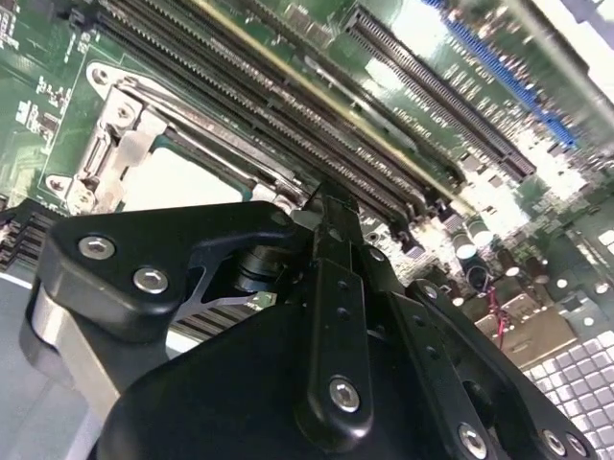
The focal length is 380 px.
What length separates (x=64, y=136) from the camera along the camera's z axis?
151mm

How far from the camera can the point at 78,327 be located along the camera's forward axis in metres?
0.07

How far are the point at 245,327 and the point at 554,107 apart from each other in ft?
0.33

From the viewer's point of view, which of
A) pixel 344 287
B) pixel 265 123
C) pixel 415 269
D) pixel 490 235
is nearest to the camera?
pixel 344 287

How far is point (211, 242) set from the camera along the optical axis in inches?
3.64

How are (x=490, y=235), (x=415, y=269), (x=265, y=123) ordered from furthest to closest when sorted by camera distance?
(x=415, y=269) > (x=490, y=235) > (x=265, y=123)

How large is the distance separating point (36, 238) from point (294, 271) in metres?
0.14

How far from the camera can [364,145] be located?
14.8 centimetres

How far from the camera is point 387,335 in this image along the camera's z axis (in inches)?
3.72

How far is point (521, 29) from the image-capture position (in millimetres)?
61

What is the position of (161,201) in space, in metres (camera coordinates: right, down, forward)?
(-0.061, -0.011, 0.160)

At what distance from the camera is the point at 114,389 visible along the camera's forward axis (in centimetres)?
6.3

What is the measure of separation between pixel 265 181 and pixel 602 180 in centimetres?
14.0

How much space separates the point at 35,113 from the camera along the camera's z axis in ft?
0.48

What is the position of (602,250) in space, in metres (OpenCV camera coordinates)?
(0.122, 0.010, 0.154)

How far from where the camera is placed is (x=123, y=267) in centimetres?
7.2

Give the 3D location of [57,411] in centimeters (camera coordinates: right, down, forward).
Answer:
(-11.1, 8.2, 16.8)

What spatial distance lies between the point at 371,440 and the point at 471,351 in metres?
0.05

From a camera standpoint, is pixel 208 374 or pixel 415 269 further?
pixel 415 269

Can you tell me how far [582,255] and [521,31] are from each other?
0.14m

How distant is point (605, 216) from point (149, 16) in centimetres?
19.2

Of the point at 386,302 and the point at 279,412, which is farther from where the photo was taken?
the point at 386,302

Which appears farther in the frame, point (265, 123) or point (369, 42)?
point (265, 123)
